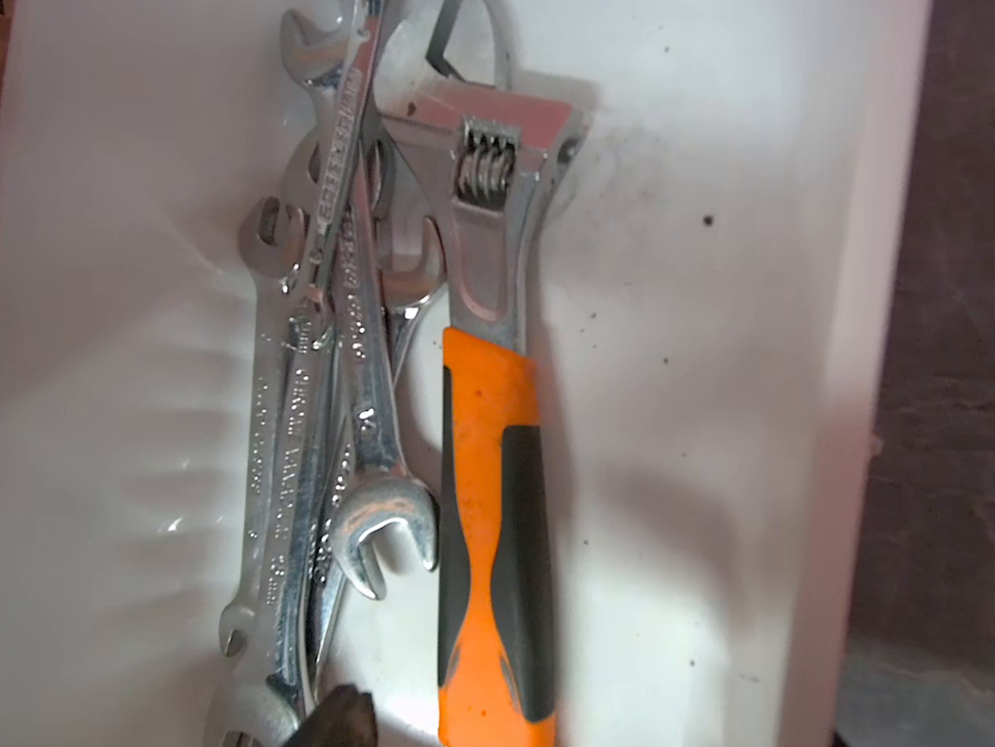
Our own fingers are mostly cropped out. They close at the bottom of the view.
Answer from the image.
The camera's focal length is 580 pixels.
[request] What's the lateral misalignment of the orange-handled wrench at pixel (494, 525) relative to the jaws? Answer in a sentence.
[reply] Relative to the jaws, the side-to-side position of the orange-handled wrench at pixel (494, 525) is 0.5 in to the left.
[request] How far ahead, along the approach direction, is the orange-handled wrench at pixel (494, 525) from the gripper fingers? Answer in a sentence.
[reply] In the gripper's forward direction, the gap from the tips to the orange-handled wrench at pixel (494, 525) measures 1.6 in.
